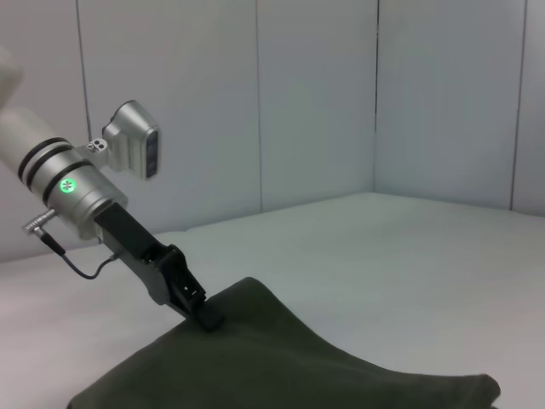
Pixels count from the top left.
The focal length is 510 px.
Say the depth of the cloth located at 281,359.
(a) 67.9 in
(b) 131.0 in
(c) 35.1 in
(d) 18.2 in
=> d
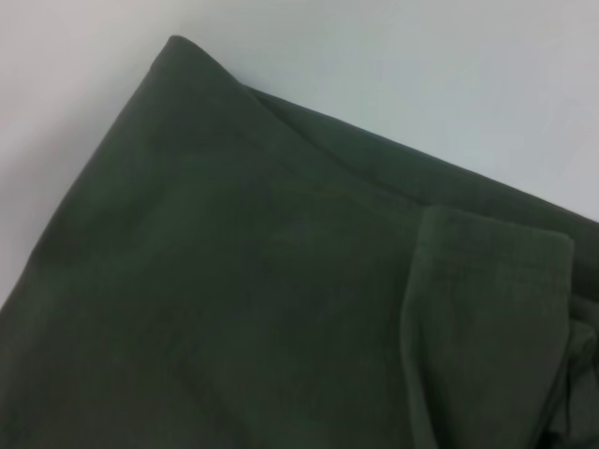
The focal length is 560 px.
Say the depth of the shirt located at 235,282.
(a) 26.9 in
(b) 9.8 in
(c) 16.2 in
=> b
